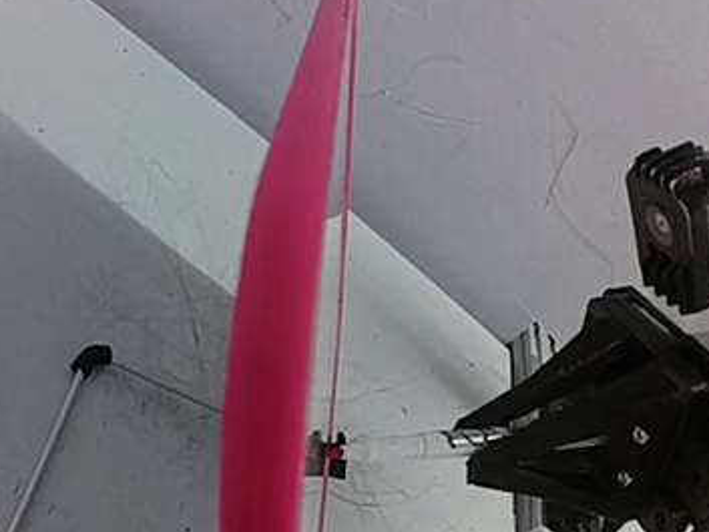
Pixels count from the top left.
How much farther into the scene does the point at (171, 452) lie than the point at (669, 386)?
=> 12.5 cm.
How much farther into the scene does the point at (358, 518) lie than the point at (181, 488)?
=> 7.4 cm.
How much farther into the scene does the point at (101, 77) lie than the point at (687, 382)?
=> 32.8 cm.
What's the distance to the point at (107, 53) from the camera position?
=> 59.2 cm.
